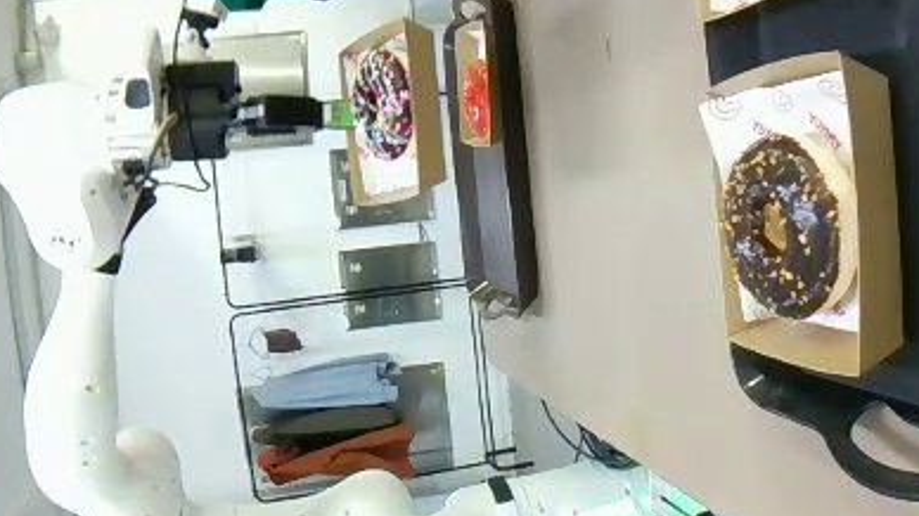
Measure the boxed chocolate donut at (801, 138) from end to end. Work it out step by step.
Real size ≈ 14.8 cm
Edges: (790, 60), (824, 370)
Size in the image = √((824 − 790)² + (370 − 60)²) = 312 px
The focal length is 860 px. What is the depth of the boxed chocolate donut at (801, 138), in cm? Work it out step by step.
Depth = focal length × real size / size in the image = 860 × 14.8 / 312 = 40.8 cm
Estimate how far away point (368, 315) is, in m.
4.311
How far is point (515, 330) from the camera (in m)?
1.053
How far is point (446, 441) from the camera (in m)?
4.444
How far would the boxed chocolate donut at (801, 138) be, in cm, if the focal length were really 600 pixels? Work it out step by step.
Depth = focal length × real size / size in the image = 600 × 14.8 / 312 = 28.5 cm
